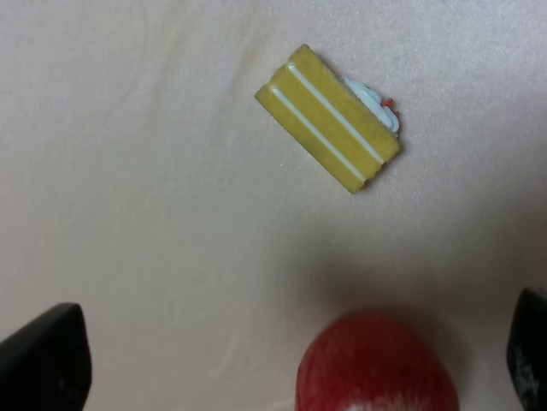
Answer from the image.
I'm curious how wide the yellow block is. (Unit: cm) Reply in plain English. Maybe 3.2 cm.
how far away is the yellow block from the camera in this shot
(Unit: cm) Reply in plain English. That's 23.2 cm.
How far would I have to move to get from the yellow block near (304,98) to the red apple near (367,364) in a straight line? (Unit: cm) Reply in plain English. Roughly 11.8 cm.
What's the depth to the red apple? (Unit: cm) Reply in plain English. 22.1 cm.
